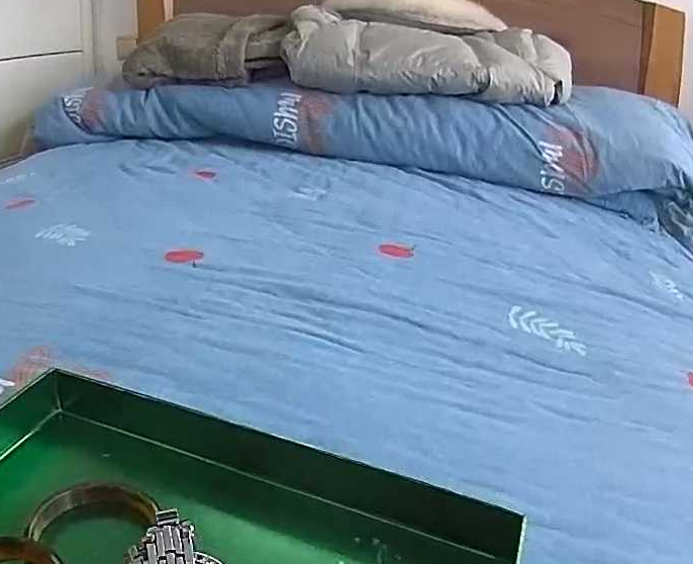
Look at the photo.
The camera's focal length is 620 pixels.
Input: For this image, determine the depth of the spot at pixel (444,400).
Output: Close to 18.0 inches.
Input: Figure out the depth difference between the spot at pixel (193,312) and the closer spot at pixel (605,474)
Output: My estimate is 5.6 inches.
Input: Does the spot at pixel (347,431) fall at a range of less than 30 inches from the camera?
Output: Yes.
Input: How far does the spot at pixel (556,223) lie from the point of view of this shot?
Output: About 40.9 inches.
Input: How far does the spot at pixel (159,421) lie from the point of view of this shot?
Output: 13.7 inches or so.
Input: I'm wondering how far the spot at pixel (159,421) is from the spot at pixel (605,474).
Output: They're about 12.0 inches apart.
